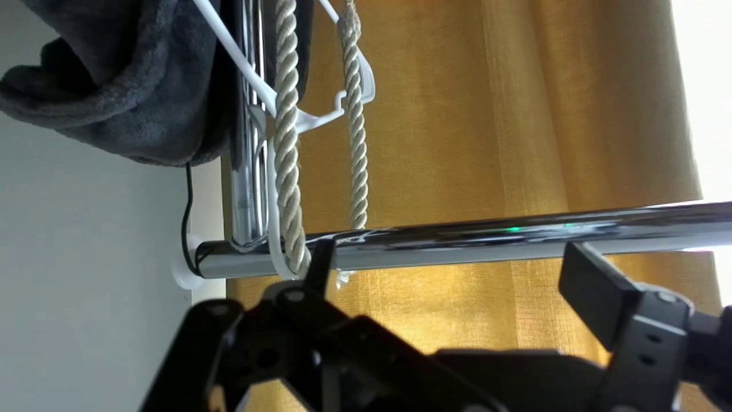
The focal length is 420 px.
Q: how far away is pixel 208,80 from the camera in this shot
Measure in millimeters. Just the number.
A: 255
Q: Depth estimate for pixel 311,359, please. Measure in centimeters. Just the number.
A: 10.7
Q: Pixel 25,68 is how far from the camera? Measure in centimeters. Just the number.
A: 24.4
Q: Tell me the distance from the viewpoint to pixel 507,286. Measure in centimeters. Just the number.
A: 75.8
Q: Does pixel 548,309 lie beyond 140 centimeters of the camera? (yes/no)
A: no
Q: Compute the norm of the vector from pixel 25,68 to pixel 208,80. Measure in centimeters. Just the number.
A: 10.3
